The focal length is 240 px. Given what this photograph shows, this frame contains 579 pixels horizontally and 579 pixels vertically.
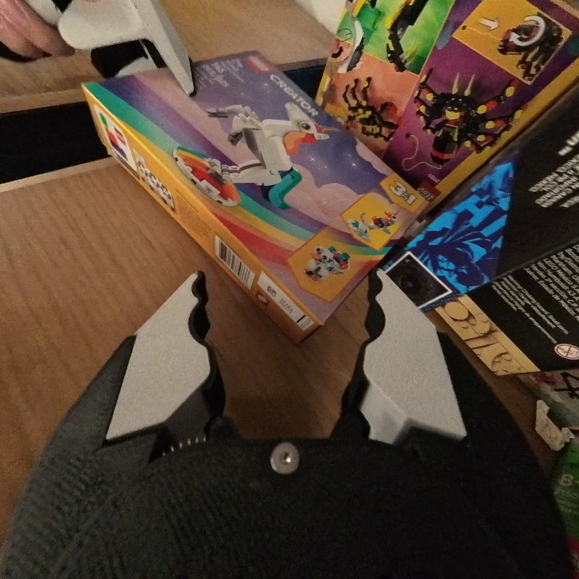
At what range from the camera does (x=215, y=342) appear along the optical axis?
14.7 centimetres

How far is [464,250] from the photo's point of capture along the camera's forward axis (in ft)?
0.442

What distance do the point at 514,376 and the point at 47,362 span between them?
12.37 inches

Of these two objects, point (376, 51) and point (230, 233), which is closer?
point (230, 233)

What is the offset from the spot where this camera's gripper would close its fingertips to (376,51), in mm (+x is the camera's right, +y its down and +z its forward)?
(72, -180, 44)

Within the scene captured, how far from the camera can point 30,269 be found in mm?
137

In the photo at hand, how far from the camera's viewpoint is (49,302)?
0.434ft

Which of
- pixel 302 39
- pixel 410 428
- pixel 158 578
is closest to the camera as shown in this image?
pixel 158 578

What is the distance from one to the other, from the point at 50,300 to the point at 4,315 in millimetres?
19

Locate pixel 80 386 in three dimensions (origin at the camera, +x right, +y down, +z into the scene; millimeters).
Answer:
(-104, 48, 121)

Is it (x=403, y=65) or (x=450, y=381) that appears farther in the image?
(x=403, y=65)

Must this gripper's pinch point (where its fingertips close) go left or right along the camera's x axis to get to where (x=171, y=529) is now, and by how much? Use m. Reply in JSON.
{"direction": "left", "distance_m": 0.018}

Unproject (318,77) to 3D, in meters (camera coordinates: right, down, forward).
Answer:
(0.044, -0.318, 0.365)

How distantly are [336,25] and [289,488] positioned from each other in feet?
1.959

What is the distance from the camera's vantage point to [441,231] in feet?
0.454

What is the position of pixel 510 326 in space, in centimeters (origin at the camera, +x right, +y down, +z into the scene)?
(14.8, 2.5, 16.2)

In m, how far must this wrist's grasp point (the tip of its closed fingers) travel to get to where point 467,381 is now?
0.106

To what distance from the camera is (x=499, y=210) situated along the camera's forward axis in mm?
115

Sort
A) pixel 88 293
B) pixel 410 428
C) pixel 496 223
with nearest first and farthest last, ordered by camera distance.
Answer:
pixel 410 428, pixel 496 223, pixel 88 293

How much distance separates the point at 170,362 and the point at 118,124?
147mm

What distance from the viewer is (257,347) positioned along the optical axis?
152mm

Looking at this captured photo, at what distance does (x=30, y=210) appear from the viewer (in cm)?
15.0

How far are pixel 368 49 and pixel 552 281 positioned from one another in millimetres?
219

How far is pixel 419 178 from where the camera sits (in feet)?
0.772

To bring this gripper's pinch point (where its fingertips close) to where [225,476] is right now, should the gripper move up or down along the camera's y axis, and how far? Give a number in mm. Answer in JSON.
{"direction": "down", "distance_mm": 50}

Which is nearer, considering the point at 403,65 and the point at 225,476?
the point at 225,476

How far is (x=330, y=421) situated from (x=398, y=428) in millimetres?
95
